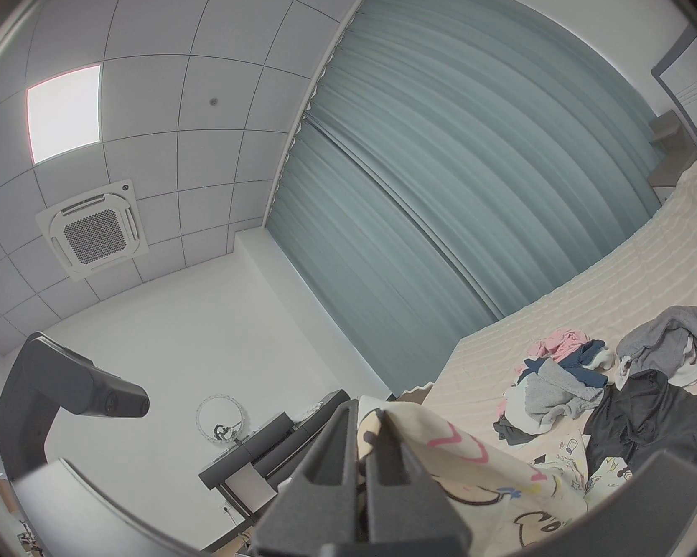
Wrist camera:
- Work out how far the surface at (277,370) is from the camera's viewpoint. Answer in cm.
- About 234 centimeters.
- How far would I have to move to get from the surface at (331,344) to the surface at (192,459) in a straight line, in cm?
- About 193 centimeters.
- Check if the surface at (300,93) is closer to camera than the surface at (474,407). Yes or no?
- No.
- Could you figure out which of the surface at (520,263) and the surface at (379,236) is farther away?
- The surface at (379,236).
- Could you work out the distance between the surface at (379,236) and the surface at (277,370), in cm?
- About 188 centimeters.
